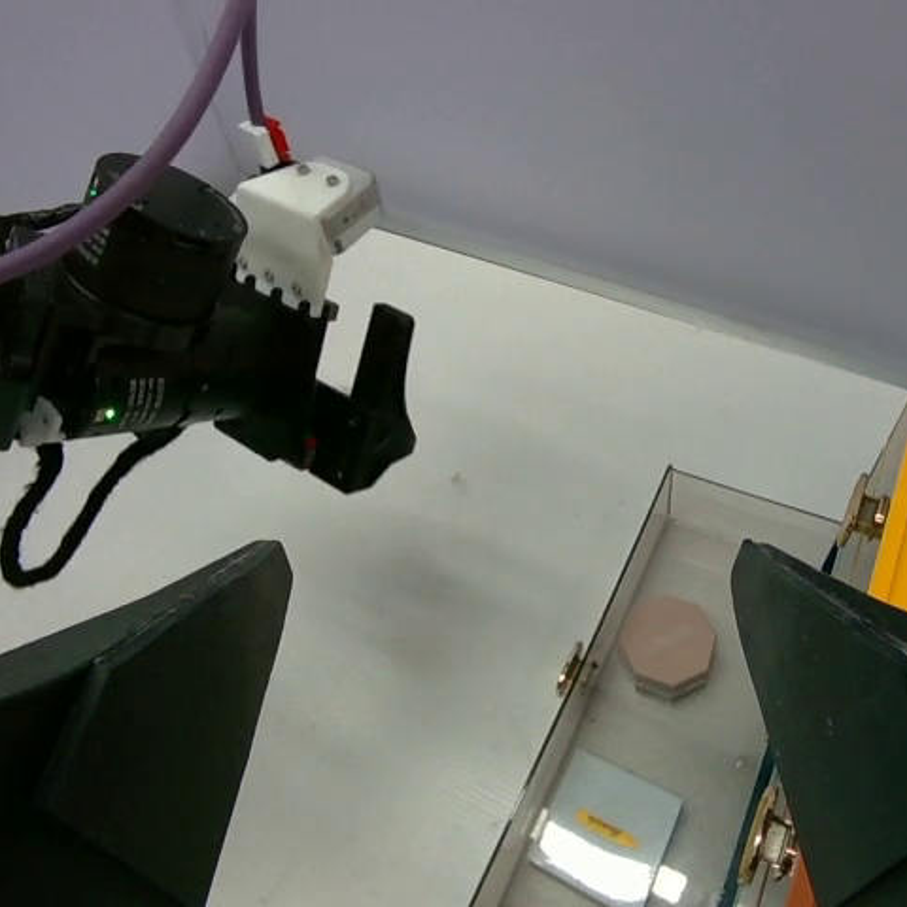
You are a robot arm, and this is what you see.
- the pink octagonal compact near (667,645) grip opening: 6.3 cm
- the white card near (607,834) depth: 47.4 cm
